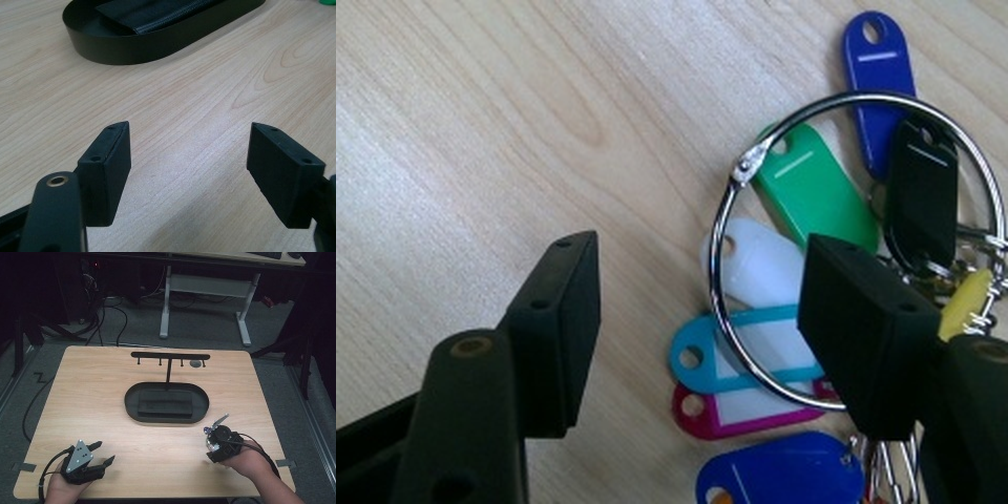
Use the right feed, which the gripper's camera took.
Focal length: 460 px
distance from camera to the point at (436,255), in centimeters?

12.3 centimeters, roughly.

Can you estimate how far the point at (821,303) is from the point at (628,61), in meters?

About 0.083 meters.

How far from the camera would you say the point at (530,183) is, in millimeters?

Maybe 125 millimeters.

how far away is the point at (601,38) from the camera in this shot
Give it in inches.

Roughly 4.9 inches from the viewpoint.

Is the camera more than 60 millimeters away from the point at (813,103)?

Yes.

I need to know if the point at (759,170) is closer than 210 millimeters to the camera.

Yes.

